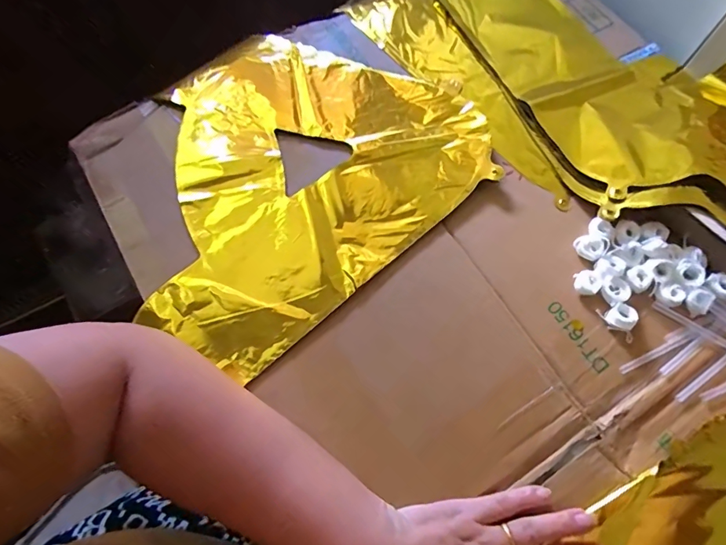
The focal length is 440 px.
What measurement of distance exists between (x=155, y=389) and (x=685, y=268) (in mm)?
408

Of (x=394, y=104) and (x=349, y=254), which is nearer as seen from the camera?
(x=349, y=254)

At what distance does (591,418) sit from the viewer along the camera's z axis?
1.094ft

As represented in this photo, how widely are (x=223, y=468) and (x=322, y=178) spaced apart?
0.838ft

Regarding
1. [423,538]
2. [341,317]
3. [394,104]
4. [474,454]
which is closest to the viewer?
[423,538]

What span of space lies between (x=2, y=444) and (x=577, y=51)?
0.569 meters

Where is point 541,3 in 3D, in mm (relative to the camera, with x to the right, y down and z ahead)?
(204, -308, 502)

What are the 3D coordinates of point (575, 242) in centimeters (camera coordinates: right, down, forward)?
(18.4, -2.7, 37.9)

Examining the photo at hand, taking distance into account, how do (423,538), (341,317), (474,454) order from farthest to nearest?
(341,317) > (474,454) > (423,538)

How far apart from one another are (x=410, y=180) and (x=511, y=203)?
0.094 metres

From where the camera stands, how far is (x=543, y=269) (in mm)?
376

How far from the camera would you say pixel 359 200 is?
40.2cm

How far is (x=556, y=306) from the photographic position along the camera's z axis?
365mm

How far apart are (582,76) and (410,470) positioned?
1.383 feet

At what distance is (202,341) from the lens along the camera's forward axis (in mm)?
362

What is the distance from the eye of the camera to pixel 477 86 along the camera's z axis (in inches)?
17.95

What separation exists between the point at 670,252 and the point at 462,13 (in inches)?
13.16

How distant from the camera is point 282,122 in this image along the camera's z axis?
441 mm

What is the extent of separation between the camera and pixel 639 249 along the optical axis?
372 millimetres

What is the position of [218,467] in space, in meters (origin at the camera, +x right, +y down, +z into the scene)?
(-0.084, 0.113, 0.258)

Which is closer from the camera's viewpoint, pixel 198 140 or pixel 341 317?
pixel 341 317

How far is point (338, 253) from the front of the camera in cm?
38.4
